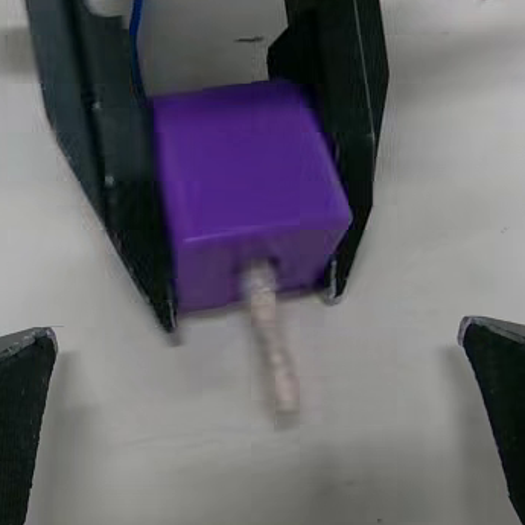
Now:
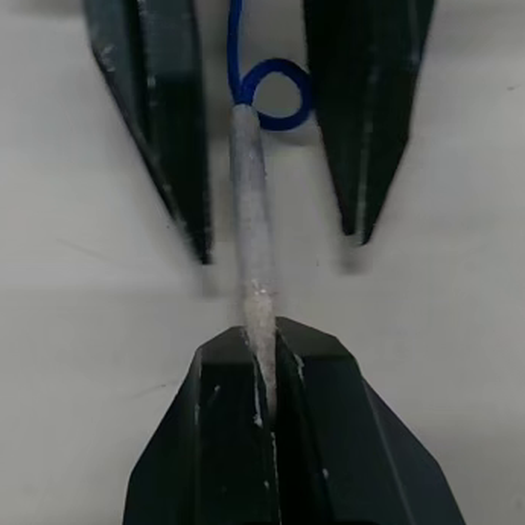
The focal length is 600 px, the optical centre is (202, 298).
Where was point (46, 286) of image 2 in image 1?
[38, 247]
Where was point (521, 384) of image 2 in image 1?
[473, 290]
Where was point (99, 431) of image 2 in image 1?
[98, 367]
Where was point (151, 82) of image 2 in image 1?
moved
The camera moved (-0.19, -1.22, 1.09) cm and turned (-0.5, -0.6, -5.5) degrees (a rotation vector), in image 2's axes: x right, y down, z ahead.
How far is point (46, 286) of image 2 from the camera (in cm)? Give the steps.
In image 1: (38, 247)
Lens distortion: small
Without the rotation = (38, 247) rotated by (0.5, 0.6, 5.5) degrees = (50, 227)
Parallax in y = 227 - 286 = -59 px
Pixels from centre = 227 - 298 = -71 px
Depth = (focal length × move down - pixels from centre × move ahead) / parallax = (600 × (-1.22) - (-71) × 1.09) / (-59) = (-732 - (-77.39)) / (-59) = -654.61 / (-59) = 11.1 cm
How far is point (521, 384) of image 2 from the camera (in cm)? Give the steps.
In image 1: (473, 290)
Lens distortion: small
Without the rotation = (473, 290) rotated by (0.5, 0.6, 5.5) degrees = (480, 311)
Parallax in y = 311 - 384 = -73 px
Pixels from centre = 311 - 298 = 13 px
Depth = (focal length × move down - pixels from centre × move ahead) / parallax = (600 × (-1.22) - 13 × 1.09) / (-73) = (-732 - 14.17) / (-73) = -746.17 / (-73) = 10.2 cm
